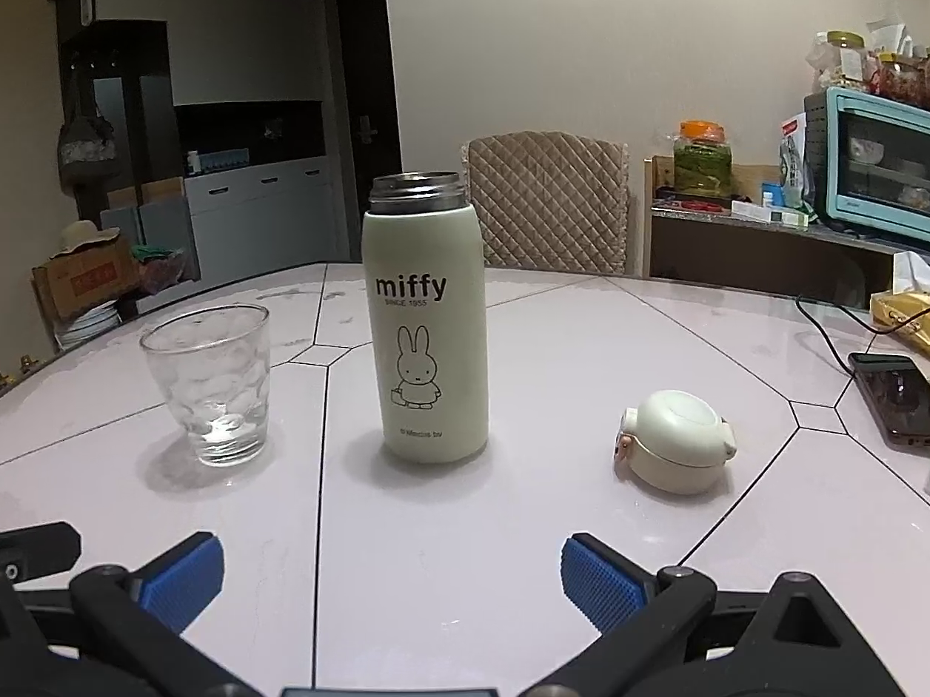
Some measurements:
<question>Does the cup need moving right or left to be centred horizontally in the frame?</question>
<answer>right</answer>
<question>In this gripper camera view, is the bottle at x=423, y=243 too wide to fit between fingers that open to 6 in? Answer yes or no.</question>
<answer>No</answer>
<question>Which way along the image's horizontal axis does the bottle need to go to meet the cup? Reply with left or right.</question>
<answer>left</answer>
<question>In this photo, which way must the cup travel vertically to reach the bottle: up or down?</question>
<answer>up</answer>
